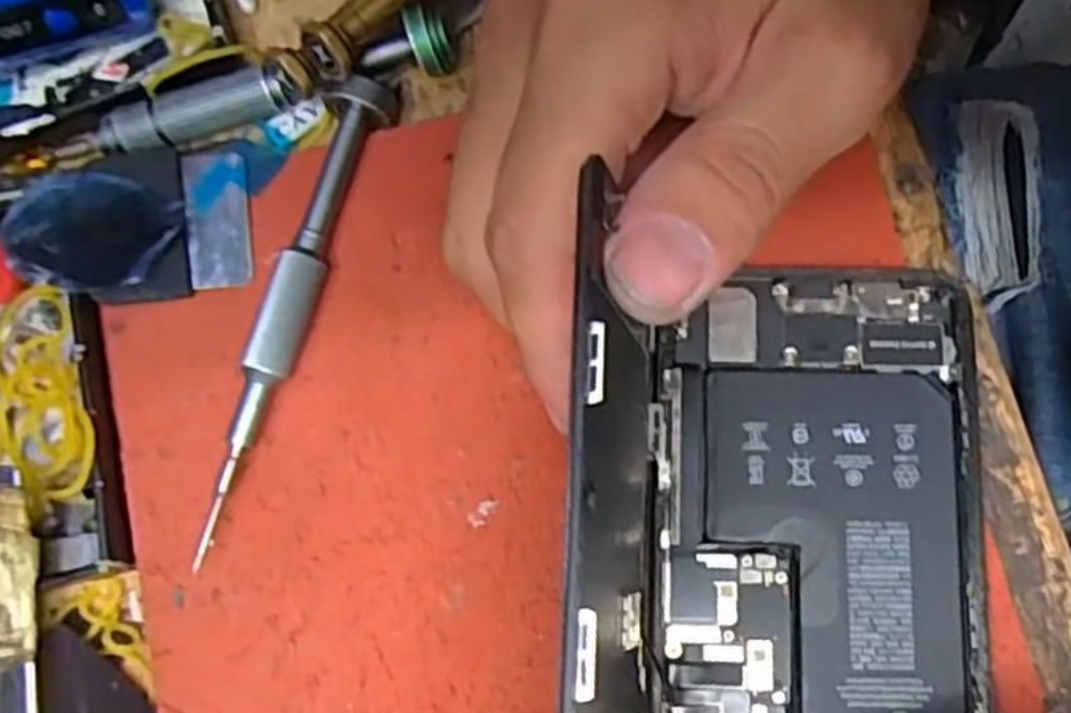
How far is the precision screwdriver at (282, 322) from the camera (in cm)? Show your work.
Opposite edges: (383, 80), (194, 564)
Real size across the view ≈ 13.0 cm
Size in pixels = √((383 - 194)² + (564 - 80)²) = 520 px
Focal length ≈ 910 px
Depth = focal length × real size / size in pixels = 910 × 13.0 / 520 = 22.8 cm
